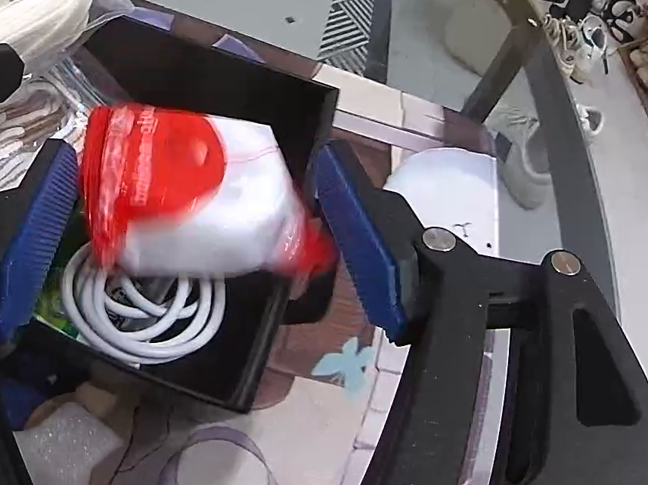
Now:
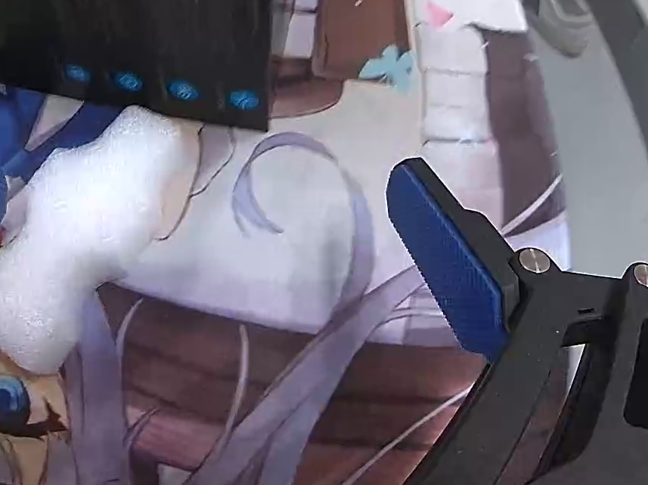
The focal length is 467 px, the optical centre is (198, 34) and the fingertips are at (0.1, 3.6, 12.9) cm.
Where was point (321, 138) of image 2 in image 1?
[256, 437]
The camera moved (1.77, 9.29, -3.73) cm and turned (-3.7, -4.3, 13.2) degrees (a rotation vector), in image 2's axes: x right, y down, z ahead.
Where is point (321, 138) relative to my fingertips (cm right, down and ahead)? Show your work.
Same point in image 1: (256, 437)
Lens distortion: too large to triangulate
Depth by eye ≈ 16.6 cm
Right of the camera ≈ 4.6 cm
Down from the camera ≈ 3.9 cm
Offset = (right, down, depth) - fingertips = (4.6, 3.9, 16.6) - (0.1, 3.6, 12.9) = (4.5, 0.3, 3.7) cm
Between the fingers? no
